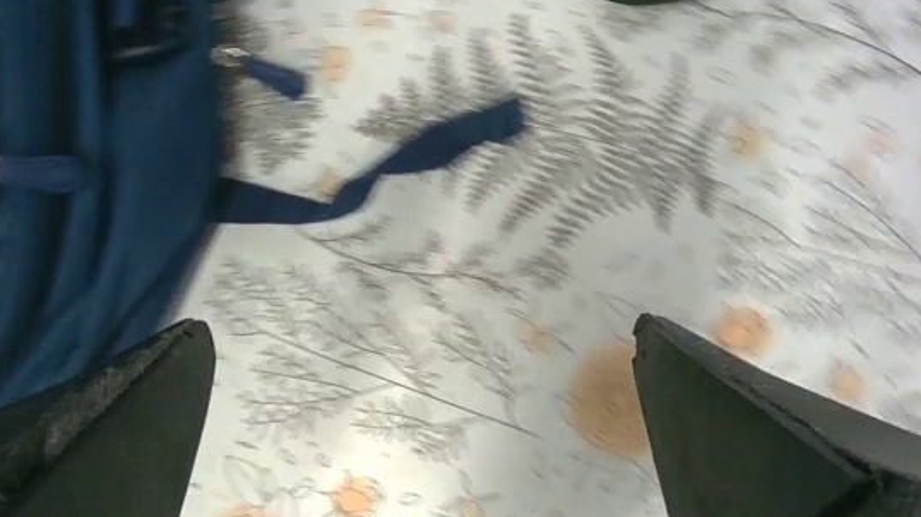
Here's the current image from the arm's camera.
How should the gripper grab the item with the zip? Pinch the loose blue strap that sticks out from its side and pull gently.
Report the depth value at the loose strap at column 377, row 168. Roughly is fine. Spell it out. three hundred twenty-seven millimetres
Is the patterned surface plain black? No, it is white with printed plants and orange flowers.
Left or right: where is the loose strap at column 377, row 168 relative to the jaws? left
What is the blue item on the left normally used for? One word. Carrying
